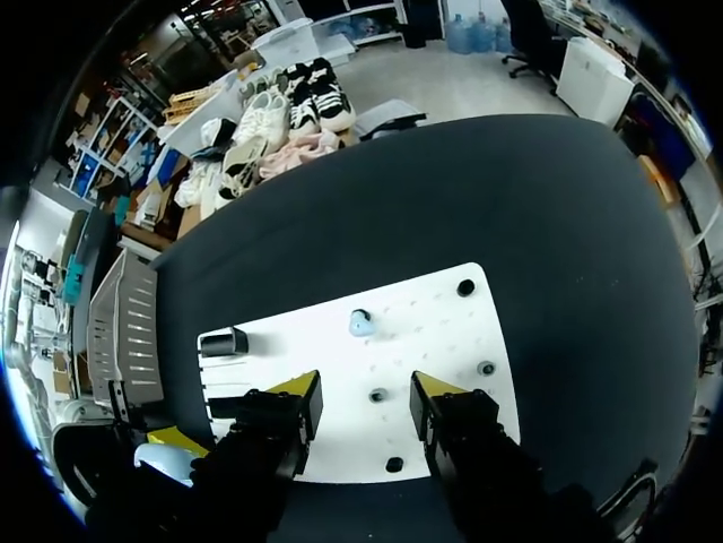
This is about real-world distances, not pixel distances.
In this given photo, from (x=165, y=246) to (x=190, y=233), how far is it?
1.25 metres

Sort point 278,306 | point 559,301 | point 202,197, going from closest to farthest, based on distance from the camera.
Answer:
point 559,301 → point 278,306 → point 202,197

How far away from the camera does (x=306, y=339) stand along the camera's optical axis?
0.19m

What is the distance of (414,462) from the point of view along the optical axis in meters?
0.14

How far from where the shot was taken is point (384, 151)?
231mm

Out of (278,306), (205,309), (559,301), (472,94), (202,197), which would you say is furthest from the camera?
(472,94)

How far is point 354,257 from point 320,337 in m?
0.07

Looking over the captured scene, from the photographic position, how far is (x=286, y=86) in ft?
2.22

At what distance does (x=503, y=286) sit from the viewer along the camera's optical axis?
169 millimetres

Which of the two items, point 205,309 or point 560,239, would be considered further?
point 205,309

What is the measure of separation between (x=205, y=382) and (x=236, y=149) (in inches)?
23.91

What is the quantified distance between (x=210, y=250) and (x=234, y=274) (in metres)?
0.07

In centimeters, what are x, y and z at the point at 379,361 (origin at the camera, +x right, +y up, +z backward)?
(0.9, -5.8, -17.1)

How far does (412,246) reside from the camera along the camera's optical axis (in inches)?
7.72

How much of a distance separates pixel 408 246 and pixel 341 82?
2.24 m

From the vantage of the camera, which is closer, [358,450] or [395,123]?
[358,450]

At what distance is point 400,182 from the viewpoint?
215mm

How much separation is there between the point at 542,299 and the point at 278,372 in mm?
233

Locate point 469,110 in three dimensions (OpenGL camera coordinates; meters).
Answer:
(0.672, 1.136, -1.148)

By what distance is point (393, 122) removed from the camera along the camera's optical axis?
100.7 cm

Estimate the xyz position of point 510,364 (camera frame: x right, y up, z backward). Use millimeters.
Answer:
(111, -62, -153)

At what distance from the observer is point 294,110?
0.58 m

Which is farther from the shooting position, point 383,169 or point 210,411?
point 383,169
